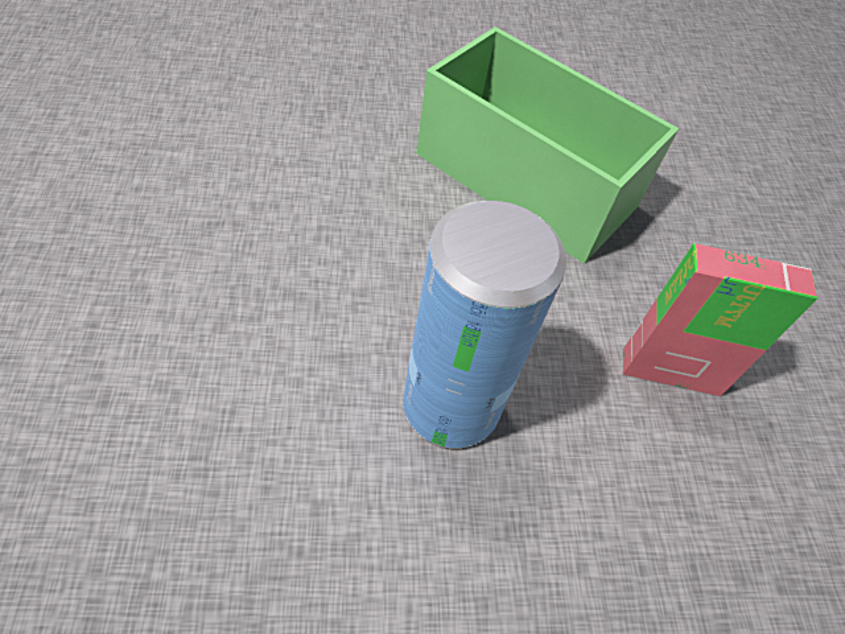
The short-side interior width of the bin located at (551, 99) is 2.6 in.
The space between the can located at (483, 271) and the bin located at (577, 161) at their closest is 4.5 in.
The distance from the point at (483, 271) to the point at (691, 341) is 6.3 in.
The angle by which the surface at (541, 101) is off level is 90°.
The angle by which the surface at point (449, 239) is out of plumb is 89°.
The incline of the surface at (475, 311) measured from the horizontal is 90°.
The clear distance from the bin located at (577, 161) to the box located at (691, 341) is 2.6 in.
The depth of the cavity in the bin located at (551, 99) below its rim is 2.5 in.
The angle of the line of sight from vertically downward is 35°.
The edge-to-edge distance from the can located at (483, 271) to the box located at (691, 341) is 3.1 in.
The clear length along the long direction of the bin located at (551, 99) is 5.4 in.
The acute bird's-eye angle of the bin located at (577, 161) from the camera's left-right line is 40°.
